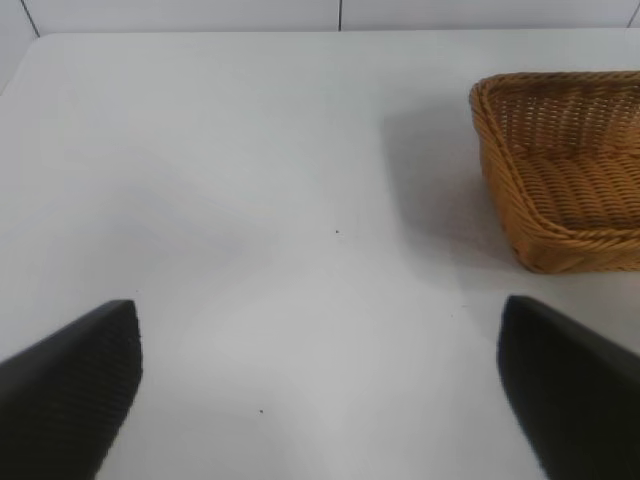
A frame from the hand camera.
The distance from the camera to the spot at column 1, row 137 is 53.2 centimetres.
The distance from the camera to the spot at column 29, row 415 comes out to 8.0 centimetres.
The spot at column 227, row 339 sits 39.2 centimetres from the camera.
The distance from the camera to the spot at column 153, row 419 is 35.2 centimetres.
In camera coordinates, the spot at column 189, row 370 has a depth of 37.5 centimetres.
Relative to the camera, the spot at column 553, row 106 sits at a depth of 49.5 centimetres.
